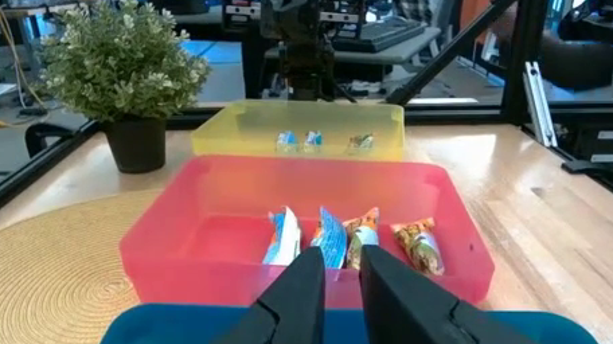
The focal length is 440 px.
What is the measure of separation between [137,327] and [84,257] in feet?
0.670

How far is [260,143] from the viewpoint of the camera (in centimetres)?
53.1

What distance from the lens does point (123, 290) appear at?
355 millimetres

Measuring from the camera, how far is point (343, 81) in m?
1.064

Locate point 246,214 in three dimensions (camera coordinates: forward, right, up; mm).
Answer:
(456, -63, -45)

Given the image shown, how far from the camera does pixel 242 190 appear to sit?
0.447 m

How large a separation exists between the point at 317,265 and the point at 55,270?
0.373 metres

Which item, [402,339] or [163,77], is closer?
[402,339]

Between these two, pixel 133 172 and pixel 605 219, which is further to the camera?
pixel 133 172

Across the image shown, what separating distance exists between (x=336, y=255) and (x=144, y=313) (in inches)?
6.60

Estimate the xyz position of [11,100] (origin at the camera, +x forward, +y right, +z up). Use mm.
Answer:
(3749, -2588, 630)

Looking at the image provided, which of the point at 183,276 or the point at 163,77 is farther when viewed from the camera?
the point at 163,77

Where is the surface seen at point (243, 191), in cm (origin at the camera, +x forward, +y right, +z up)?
(44.7, -6.4, -2.0)

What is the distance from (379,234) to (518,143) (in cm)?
35.2

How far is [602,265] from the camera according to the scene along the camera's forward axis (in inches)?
15.18

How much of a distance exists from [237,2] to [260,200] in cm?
26.4

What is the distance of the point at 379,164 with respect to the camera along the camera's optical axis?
42.6 cm

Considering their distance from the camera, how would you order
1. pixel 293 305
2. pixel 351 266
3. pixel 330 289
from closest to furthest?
pixel 293 305
pixel 330 289
pixel 351 266

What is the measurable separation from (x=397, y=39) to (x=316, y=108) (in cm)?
58.6

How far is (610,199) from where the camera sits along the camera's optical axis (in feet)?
1.625

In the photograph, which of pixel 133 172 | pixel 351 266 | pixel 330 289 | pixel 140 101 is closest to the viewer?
pixel 330 289

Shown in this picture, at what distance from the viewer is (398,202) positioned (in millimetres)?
436

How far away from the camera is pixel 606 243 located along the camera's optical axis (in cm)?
41.4
